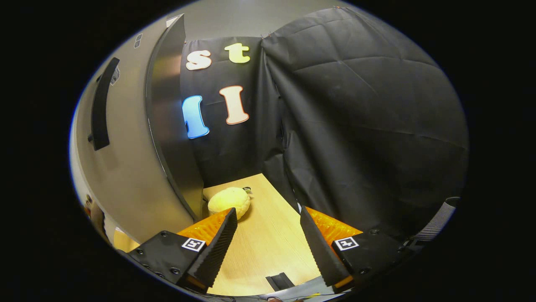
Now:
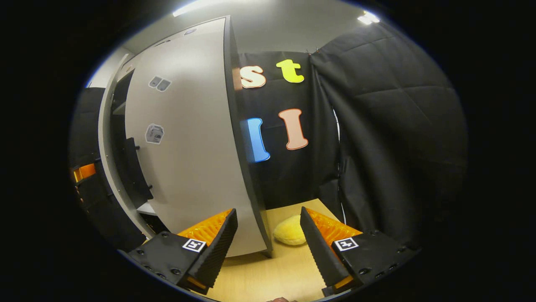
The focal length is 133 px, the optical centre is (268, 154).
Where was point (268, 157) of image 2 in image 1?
[207, 131]
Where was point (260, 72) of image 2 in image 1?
[208, 55]
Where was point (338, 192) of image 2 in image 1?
[284, 167]
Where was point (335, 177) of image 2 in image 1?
[279, 152]
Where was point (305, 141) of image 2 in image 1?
[246, 116]
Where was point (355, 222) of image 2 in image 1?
[305, 198]
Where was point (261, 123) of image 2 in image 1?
[201, 100]
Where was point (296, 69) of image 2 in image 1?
[244, 51]
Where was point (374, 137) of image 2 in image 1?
[313, 108]
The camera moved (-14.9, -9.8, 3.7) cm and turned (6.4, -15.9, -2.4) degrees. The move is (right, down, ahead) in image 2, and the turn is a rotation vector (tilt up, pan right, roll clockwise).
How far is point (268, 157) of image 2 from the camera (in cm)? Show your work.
Match in image 1: (207, 131)
Lens distortion: too large to triangulate
Estimated depth ~ 80.3 cm
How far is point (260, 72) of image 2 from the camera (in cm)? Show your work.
Match in image 1: (208, 55)
Lens distortion: too large to triangulate
Estimated depth ~ 77.7 cm
